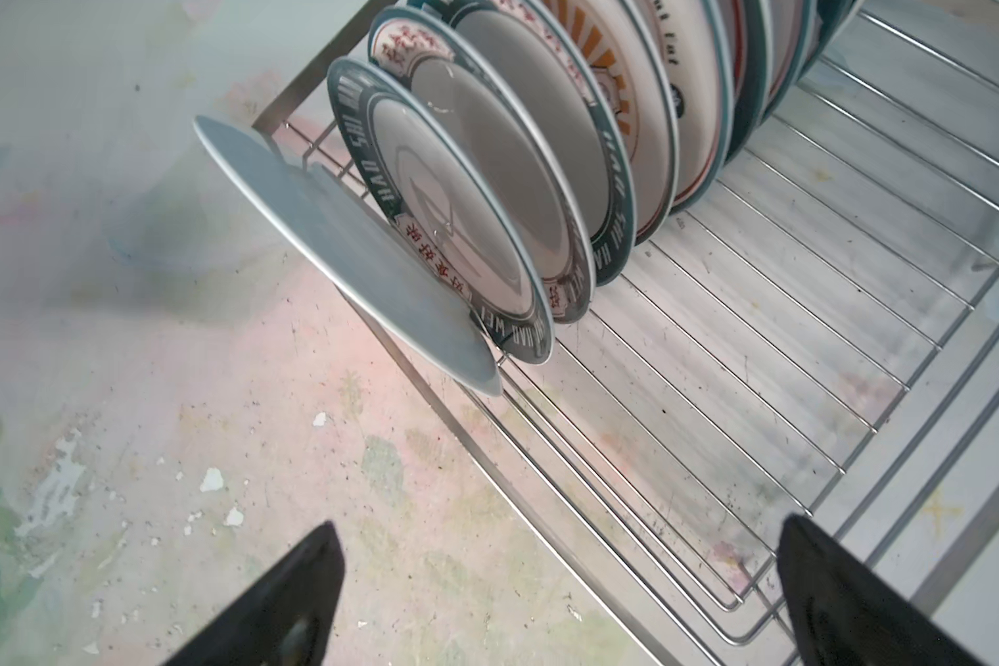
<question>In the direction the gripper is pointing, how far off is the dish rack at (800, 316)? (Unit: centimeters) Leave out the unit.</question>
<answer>20.0</answer>
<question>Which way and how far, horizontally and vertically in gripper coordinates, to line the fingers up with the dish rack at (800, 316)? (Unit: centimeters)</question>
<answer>right: 17.2 and down: 6.4</answer>
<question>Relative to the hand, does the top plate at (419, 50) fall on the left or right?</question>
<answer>left</answer>
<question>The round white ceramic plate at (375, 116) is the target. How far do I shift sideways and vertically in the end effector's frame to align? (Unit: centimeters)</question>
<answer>left: 9.1 and up: 5.9</answer>
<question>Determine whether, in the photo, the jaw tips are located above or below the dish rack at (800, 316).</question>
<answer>below</answer>
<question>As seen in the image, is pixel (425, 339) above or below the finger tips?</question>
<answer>above</answer>
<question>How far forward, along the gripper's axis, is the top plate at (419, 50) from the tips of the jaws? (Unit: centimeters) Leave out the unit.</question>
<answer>17.6</answer>
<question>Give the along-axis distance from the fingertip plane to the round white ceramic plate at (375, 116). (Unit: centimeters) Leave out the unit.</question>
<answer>18.7</answer>
